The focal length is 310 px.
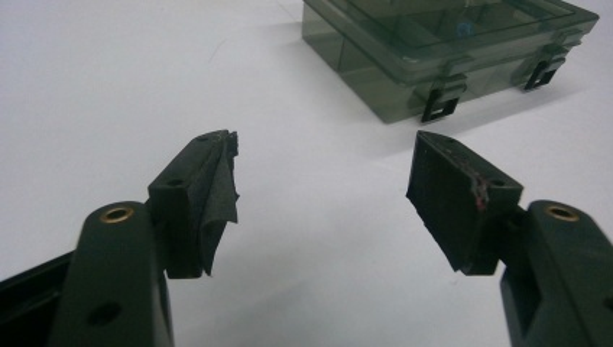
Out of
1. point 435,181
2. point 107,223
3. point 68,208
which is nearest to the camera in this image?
point 107,223

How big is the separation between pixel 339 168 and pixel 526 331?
0.174 meters

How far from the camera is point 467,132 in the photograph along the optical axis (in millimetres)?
276

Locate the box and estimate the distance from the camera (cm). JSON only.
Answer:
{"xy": [447, 49], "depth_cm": 23.6}

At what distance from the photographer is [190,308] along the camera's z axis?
15.0 centimetres

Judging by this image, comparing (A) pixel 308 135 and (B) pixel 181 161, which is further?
(A) pixel 308 135

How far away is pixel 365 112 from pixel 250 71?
0.389 feet

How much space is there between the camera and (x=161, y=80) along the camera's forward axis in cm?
28.0

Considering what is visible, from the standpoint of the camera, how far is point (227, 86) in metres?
0.286

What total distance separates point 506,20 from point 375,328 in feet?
1.149

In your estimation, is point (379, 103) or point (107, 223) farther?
point (379, 103)

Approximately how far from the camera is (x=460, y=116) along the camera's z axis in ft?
0.955

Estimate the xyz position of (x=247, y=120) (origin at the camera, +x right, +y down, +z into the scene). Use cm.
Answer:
(-4.9, -4.4, 25.9)

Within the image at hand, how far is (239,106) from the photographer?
0.270 m

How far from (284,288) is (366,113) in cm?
17.2

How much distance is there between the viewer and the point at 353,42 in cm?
27.2

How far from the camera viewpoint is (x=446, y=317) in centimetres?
17.1

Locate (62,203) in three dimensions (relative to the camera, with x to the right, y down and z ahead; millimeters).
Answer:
(-145, 18, 186)
